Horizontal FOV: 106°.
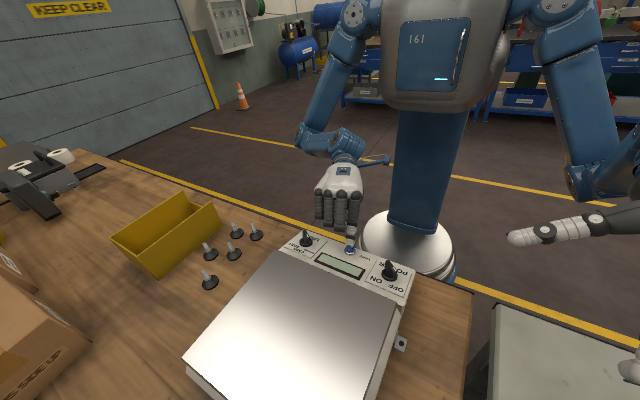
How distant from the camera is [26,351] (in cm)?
41.9

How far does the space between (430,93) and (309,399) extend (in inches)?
32.54

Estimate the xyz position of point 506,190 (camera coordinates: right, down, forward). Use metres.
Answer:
(1.602, -0.082, 2.075)

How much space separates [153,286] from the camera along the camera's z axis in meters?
0.607

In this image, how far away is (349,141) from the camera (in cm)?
64.6

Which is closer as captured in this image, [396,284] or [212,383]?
[212,383]

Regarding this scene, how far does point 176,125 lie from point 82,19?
5.229 ft

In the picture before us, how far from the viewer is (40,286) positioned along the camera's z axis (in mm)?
643

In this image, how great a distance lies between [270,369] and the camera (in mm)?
366

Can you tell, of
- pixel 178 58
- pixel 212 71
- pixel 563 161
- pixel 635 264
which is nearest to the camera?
pixel 635 264

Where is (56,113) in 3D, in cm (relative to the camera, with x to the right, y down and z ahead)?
(-319.7, -105.0, 293.0)

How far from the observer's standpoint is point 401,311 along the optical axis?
45.9 cm

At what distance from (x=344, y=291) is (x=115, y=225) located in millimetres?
821

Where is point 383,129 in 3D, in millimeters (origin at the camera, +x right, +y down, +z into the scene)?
(857, -951, 3258)

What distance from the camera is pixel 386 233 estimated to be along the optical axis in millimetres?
1448

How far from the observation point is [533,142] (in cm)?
262.2

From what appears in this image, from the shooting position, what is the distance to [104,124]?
334.4cm

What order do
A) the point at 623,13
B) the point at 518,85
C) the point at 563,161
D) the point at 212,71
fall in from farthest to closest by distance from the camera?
the point at 212,71 → the point at 518,85 → the point at 623,13 → the point at 563,161

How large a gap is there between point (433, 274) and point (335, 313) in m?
0.994

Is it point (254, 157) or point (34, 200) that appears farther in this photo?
point (254, 157)

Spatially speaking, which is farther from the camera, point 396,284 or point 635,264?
point 635,264

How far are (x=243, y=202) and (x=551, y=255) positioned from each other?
2378mm

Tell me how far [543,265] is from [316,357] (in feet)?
5.944
